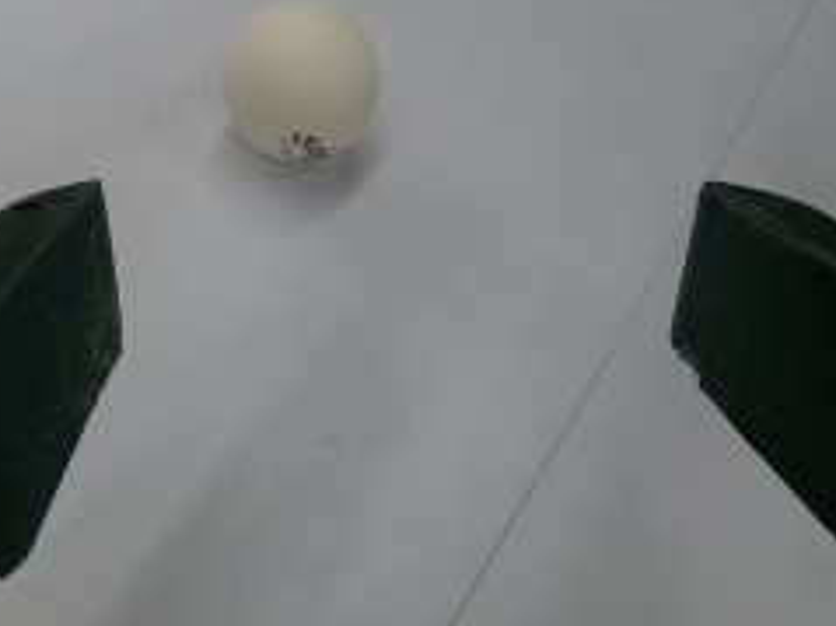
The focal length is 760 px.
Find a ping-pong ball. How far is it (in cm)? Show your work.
Location: (302, 75)
Opposite edges: (225, 78), (376, 78)
Span in pixels = 376 - 225 = 151 px
Actual span: about 3.6 cm
Distance = focal length * actual span / span in pixels = 760 * 3.6 / 151 = 18.1 cm
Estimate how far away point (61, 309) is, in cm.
8.9
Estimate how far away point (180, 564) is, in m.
0.146
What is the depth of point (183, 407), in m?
0.163
